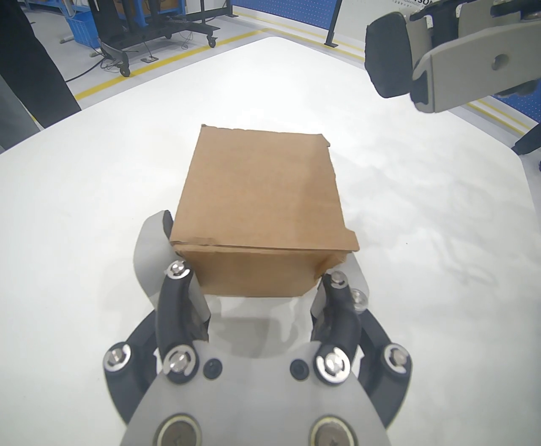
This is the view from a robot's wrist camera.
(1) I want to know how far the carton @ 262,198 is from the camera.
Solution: 9.9 cm
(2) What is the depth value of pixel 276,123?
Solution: 27.3 cm
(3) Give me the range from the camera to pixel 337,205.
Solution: 10.0 cm
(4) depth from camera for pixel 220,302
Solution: 14.6 cm
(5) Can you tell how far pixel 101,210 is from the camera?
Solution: 17.2 cm
